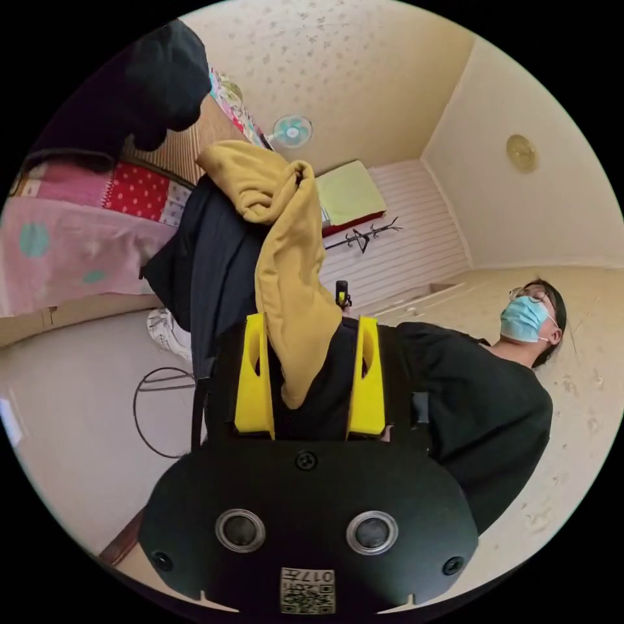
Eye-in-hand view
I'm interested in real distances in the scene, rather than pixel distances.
What distance separates pixel (x=418, y=230) from pixel (x=406, y=266)?
About 2.7 feet
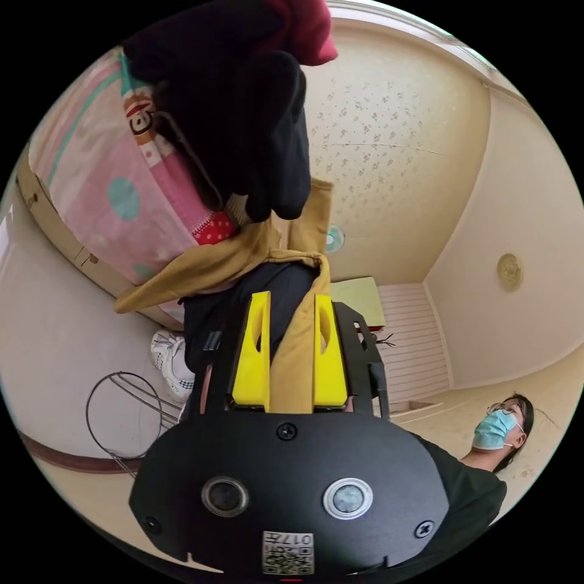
What distance separates pixel (x=339, y=194) from pixel (x=369, y=207)?
About 1.7 feet
